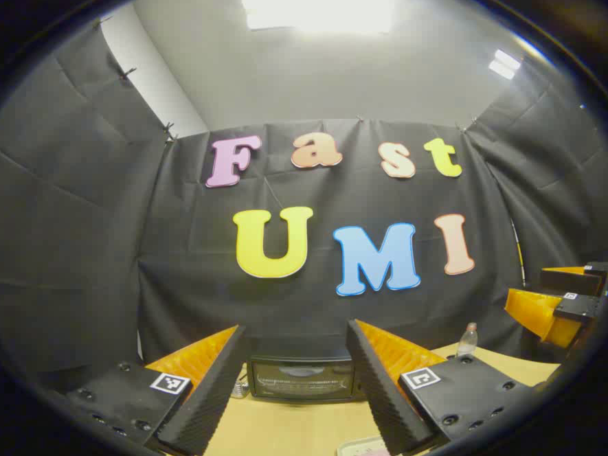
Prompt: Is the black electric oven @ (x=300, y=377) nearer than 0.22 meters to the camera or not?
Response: No

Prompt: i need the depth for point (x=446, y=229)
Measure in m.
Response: Approx. 0.940 meters

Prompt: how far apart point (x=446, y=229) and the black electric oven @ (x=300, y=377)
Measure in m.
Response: Approx. 0.974 meters

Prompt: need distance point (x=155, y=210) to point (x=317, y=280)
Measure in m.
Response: Approx. 0.925 meters

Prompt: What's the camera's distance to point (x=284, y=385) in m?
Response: Approx. 0.471 meters

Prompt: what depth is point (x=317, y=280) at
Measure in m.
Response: Approx. 0.882 meters

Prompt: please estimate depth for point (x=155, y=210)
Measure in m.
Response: Approx. 0.984 meters

